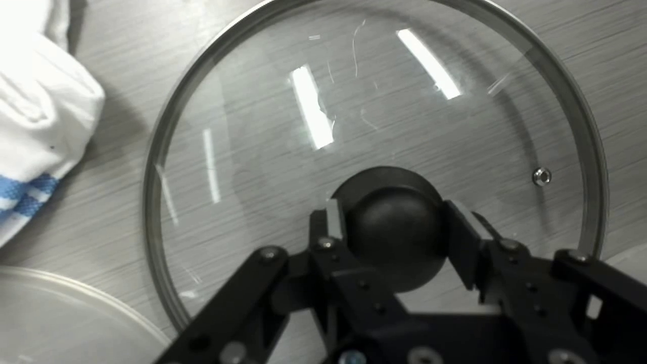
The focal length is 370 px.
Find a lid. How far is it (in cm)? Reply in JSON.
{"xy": [333, 89], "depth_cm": 20.2}
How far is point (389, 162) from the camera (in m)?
0.211
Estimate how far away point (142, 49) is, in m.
0.191
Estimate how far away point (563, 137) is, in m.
0.219
